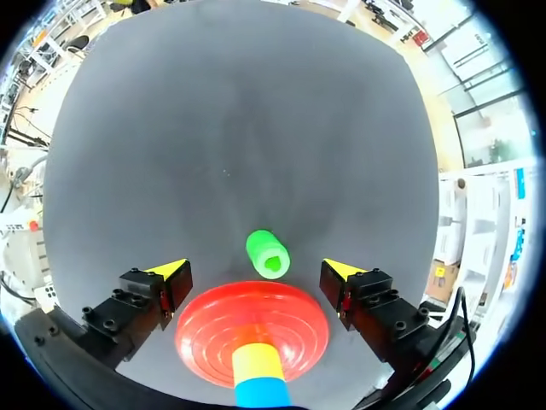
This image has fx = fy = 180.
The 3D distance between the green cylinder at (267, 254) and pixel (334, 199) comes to 0.098 m.
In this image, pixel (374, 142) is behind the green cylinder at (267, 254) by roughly 0.071 m.
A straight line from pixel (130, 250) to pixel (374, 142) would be 0.299 m long.
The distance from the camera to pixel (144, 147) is 0.148 m.
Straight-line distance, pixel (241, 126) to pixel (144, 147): 0.101 m.
